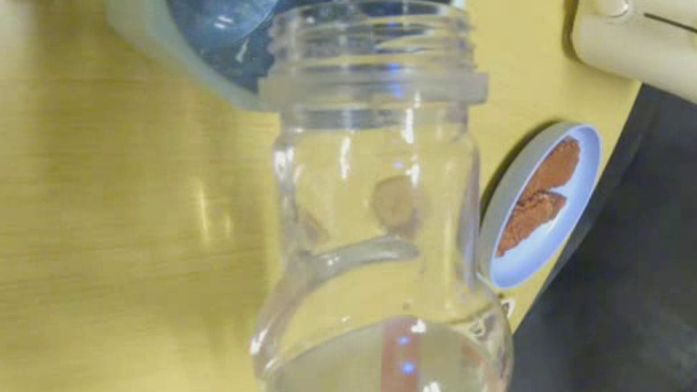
Not the pixel distance, the real one: how far is the surface at (x=146, y=295) from the surface at (x=142, y=55)?
(a) 152 mm
(b) 108 mm
(c) 55 mm
(d) 77 mm
Answer: (a) 152 mm
Not the pixel distance, the real one: how far is the surface at (x=46, y=88) from the surface at (x=373, y=167)?
(a) 267 mm
(b) 172 mm
Answer: (b) 172 mm
Not the pixel distance, the real one: how far is the surface at (x=356, y=290) from the surface at (x=348, y=264), in mm? Roughly is fine.
Answer: 6 mm
checking depth order, the surface at (x=46, y=88) or the surface at (x=348, y=264) nearer the camera?
(a) the surface at (x=46, y=88)
(b) the surface at (x=348, y=264)
Answer: (b) the surface at (x=348, y=264)
